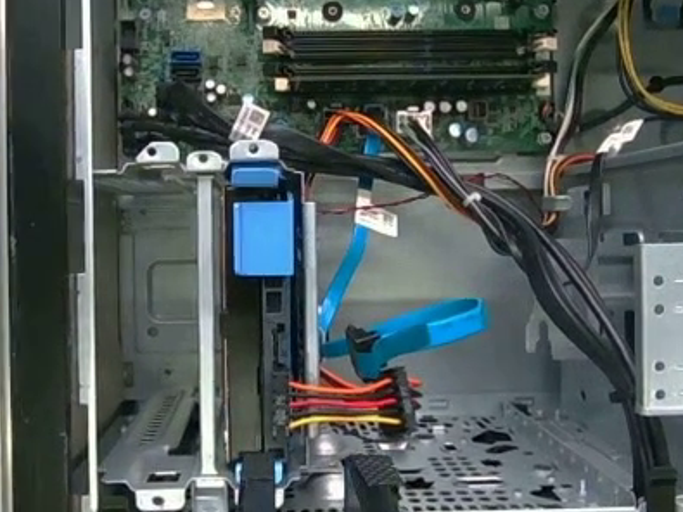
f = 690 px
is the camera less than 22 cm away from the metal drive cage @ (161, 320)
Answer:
no
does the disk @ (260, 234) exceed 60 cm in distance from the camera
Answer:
no
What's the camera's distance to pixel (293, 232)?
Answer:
approx. 24.4 cm
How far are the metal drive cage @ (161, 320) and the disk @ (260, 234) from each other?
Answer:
approx. 17.3 cm
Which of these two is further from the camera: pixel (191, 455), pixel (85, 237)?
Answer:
pixel (191, 455)
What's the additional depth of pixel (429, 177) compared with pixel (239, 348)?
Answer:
approx. 8.7 cm
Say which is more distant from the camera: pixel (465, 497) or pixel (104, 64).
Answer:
pixel (104, 64)
